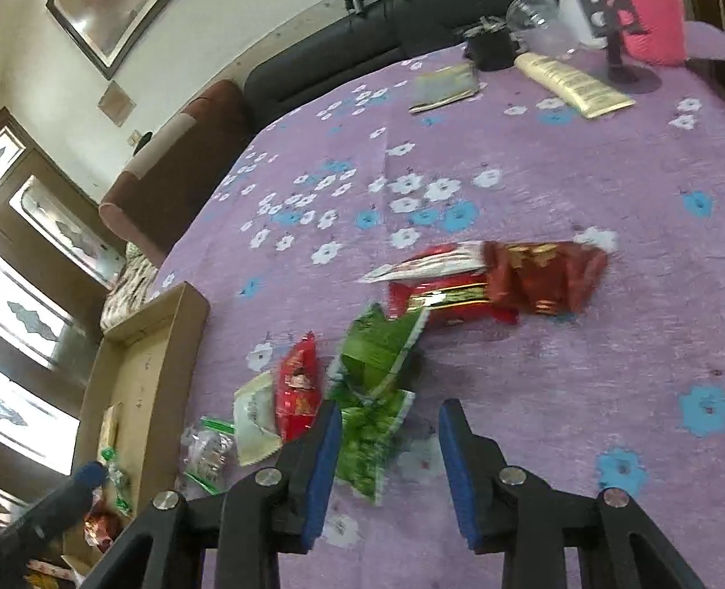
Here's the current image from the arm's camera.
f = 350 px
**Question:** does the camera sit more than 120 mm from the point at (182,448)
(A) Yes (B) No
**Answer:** (A)

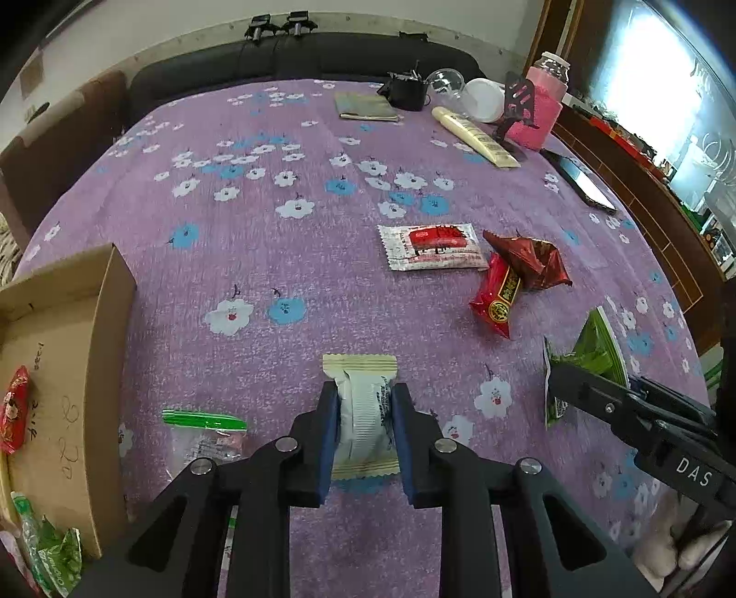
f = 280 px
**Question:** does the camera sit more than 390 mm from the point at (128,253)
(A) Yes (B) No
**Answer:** (B)

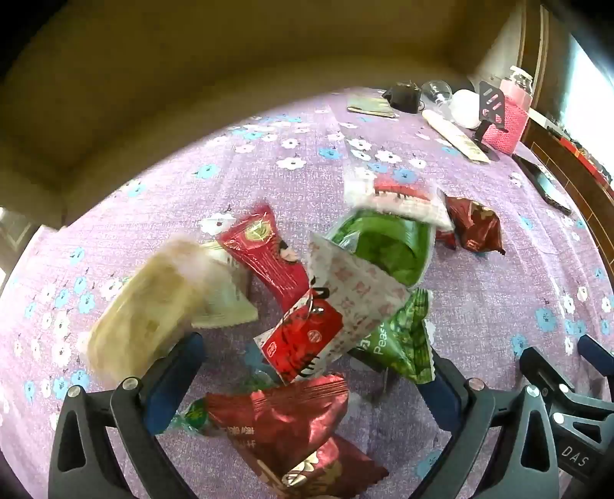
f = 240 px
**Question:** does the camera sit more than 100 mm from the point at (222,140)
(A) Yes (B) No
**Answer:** (A)

